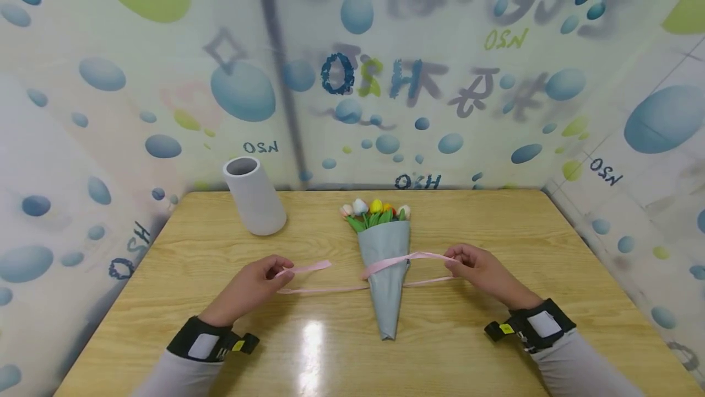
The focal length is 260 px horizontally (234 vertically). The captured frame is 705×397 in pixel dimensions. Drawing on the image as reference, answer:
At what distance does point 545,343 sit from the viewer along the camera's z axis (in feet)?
1.250

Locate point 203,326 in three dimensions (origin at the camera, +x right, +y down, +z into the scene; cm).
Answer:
(-21.0, 19.4, 35.5)

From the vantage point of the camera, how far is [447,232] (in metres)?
0.630

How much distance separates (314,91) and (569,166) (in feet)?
2.145

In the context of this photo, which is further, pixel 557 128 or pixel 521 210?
pixel 521 210

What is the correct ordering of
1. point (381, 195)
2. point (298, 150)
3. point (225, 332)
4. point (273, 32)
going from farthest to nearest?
point (381, 195) → point (298, 150) → point (273, 32) → point (225, 332)

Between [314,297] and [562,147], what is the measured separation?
0.678 m

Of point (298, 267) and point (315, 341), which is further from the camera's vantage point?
point (298, 267)

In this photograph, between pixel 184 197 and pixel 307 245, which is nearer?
pixel 307 245

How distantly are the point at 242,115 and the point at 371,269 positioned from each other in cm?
44.2

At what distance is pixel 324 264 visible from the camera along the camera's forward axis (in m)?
0.558

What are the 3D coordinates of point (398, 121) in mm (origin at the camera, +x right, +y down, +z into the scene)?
(93, -192, 593)

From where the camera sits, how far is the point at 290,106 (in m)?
0.540

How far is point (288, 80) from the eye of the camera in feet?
1.635

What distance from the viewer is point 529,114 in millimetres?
566

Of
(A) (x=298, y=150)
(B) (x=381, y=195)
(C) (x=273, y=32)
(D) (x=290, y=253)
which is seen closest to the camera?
(C) (x=273, y=32)

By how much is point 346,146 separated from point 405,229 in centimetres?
26.4

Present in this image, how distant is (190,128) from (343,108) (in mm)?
341

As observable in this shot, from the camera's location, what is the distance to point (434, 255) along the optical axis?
19.93 inches

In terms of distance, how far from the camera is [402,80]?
514 millimetres

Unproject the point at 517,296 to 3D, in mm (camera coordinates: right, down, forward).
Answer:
(255, 175, 419)

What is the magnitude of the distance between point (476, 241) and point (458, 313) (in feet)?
0.646

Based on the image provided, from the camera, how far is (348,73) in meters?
0.518
